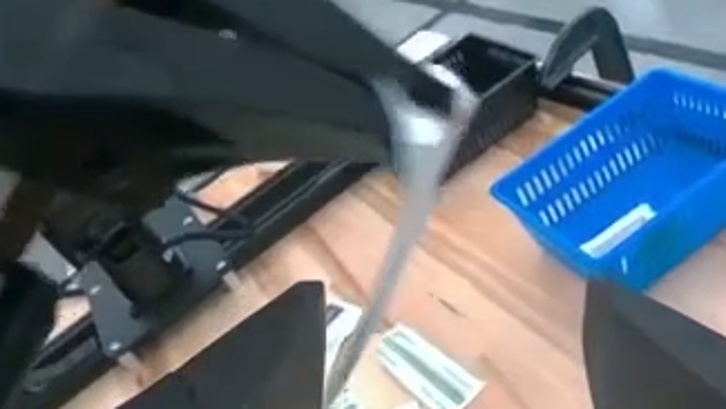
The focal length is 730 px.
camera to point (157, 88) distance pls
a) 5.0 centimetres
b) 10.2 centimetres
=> b
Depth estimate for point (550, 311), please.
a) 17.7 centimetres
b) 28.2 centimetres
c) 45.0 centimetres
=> c
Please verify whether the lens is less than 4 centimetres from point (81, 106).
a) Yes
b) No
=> b
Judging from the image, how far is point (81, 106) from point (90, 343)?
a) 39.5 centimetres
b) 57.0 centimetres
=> b
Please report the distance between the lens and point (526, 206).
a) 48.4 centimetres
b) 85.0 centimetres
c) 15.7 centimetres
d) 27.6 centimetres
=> a
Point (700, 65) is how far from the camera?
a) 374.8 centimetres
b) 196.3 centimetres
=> b
